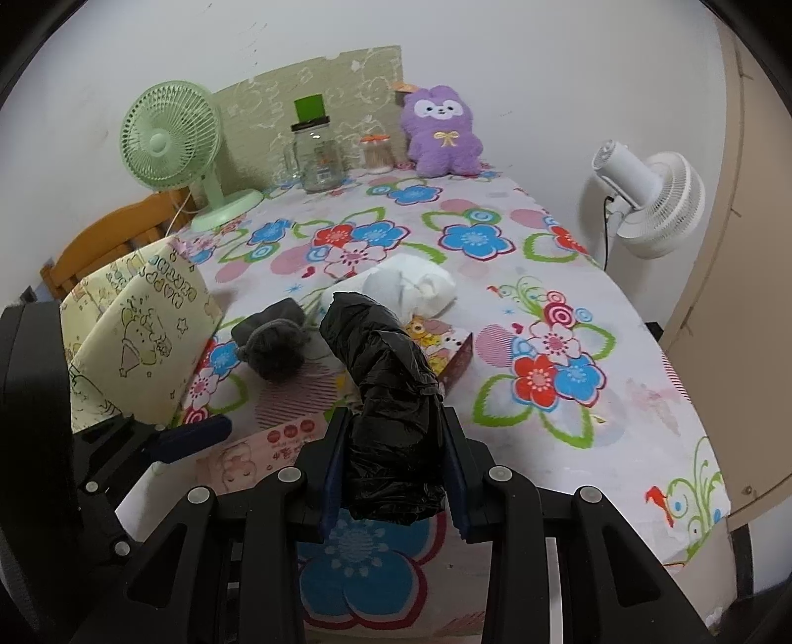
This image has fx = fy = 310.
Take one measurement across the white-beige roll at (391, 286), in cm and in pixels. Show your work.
Physical size ≈ 8.4 cm
Endpoints: (350, 278), (454, 299)
Apparent size = sqrt((454 - 350)^2 + (299 - 278)^2) = 106 px
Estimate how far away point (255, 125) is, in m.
0.501
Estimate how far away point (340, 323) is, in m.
0.129
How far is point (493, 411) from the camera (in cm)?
16.7
